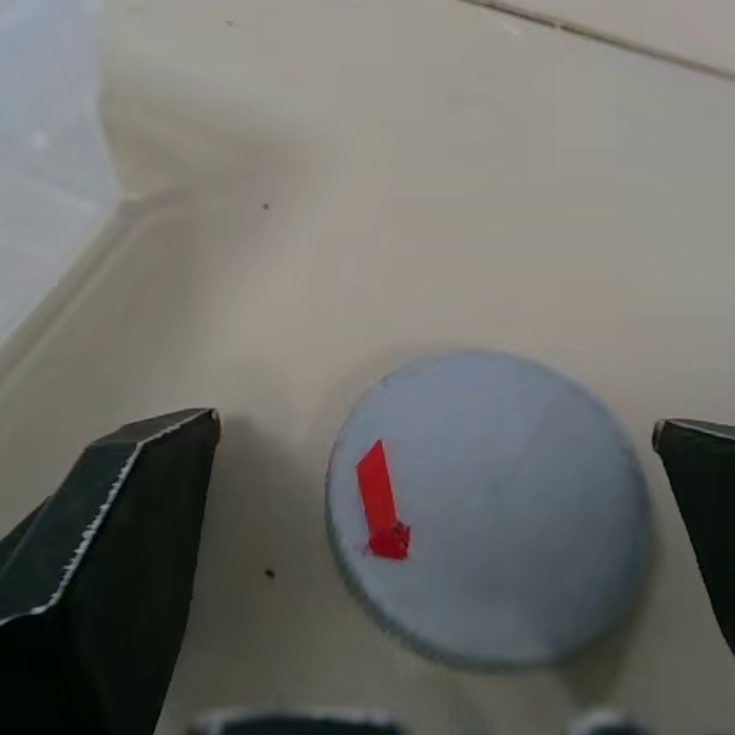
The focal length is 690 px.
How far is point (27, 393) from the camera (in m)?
0.118
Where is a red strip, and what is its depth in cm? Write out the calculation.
Location: (386, 531)
Edges: (373, 447), (393, 558)
Span in pixels = √((393 - 373)² + (558 - 447)²) = 113 px
Physical span ≈ 1.6 cm
Depth = focal length × physical span / span in pixels = 690 × 1.6 / 113 = 9.8 cm
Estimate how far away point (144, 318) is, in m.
0.126
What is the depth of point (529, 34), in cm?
18.4
